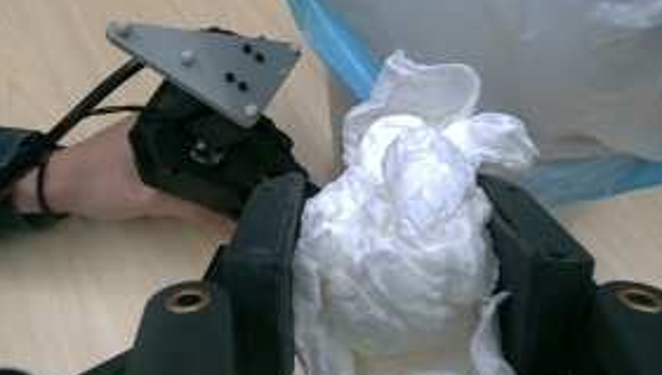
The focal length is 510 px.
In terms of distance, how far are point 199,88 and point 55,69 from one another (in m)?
0.284

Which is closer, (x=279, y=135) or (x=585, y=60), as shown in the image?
(x=585, y=60)

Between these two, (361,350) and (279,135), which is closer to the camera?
(361,350)

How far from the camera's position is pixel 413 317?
81 millimetres

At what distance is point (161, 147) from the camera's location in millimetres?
261

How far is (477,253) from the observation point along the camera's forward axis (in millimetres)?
81

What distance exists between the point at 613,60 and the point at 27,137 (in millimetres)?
317

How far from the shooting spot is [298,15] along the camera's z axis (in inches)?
9.05

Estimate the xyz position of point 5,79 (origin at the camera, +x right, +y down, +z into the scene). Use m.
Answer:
(-0.273, -0.091, 0.431)

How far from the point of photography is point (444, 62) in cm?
18.4

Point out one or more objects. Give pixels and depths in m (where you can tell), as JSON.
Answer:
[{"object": "blue band", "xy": [326, 15]}, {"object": "crumpled white tissue", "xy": [404, 241], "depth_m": 0.081}]

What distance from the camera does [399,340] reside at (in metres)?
0.083

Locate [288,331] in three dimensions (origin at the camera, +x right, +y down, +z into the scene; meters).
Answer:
(-0.006, 0.022, 0.079)

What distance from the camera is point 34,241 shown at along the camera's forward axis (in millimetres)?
351

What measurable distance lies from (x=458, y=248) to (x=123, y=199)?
258mm

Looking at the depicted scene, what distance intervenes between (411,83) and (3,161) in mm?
281

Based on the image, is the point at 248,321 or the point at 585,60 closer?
the point at 248,321

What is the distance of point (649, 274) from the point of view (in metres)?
0.327
